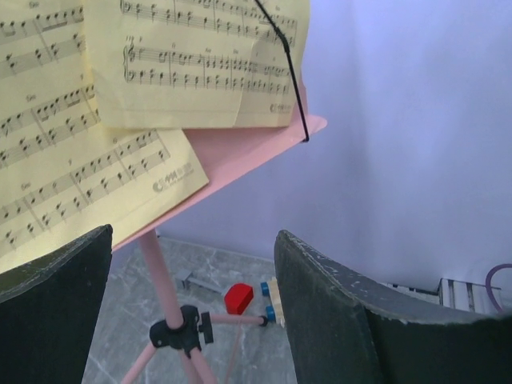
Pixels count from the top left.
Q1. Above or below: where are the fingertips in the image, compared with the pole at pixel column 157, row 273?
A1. above

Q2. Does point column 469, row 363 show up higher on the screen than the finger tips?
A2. no

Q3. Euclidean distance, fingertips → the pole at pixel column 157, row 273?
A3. roughly 8.2 in

